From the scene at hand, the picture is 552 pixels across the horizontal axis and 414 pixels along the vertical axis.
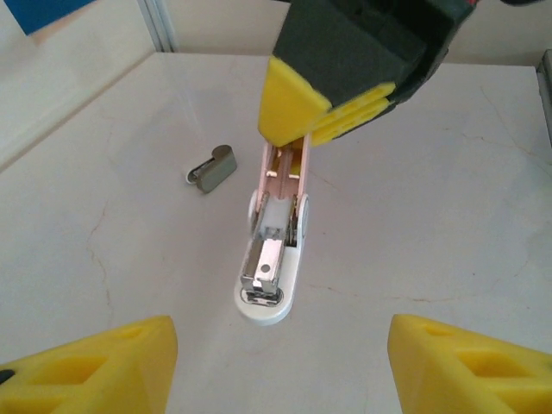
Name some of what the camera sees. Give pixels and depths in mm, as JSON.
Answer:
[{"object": "stapler", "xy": [274, 252], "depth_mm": 149}]

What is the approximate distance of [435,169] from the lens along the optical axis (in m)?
0.38

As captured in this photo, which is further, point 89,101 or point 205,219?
point 89,101

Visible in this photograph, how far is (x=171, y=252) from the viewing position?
1.158 feet

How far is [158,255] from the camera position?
35.3 cm

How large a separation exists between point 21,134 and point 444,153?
0.63m

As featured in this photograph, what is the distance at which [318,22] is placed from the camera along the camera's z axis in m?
0.14

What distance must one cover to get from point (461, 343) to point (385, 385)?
0.20 metres

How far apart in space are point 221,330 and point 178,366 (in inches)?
1.67

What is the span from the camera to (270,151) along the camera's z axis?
171 mm

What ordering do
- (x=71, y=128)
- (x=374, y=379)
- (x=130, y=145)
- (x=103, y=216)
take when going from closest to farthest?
(x=374, y=379) → (x=103, y=216) → (x=130, y=145) → (x=71, y=128)

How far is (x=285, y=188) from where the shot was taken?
0.16 metres

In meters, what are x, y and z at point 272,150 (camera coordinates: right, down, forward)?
(-0.002, -0.028, 0.170)

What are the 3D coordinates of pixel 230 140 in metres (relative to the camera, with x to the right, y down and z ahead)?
(-0.064, -0.093, 0.476)

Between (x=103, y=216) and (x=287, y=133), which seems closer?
(x=287, y=133)

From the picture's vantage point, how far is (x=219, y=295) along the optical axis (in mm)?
311

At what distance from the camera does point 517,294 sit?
27.4 cm

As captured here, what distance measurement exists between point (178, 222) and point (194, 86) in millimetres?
323
